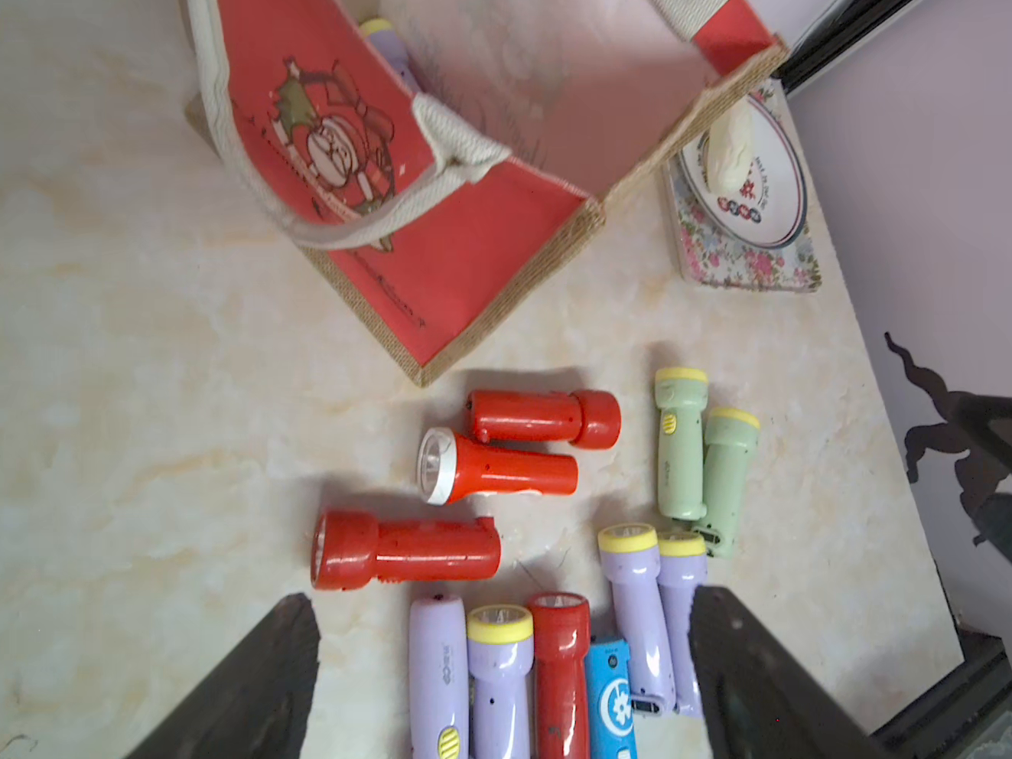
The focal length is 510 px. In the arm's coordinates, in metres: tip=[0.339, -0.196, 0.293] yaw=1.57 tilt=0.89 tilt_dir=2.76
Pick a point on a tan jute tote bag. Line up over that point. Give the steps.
Tan jute tote bag: at (458, 244)
Where the gripper would land: (335, 561)
Error right in the image ≈ 0.032 m
Error up in the image ≈ 0.142 m
Image right, in the arm's axes = (cos(yaw), sin(yaw)) = (cos(1.57), sin(1.57)) = (0.001, 1.000)
Image up, in the arm's axes = (-sin(yaw), cos(yaw)) = (-1.000, 0.001)
Move = error right * image right + error up * image up = 0.032 * (0.001, 1.000) + 0.142 * (-1.000, 0.001) = (-0.142, 0.032) m
New position = tip + move = (0.339, -0.196) + (-0.142, 0.032) = (0.197, -0.164) m
Distance to move = sqrt((-0.142)^2 + 0.032^2) = 0.146 m
Lined up to begin with (within 0.02 m)? 0.146 >= 0.02, so no
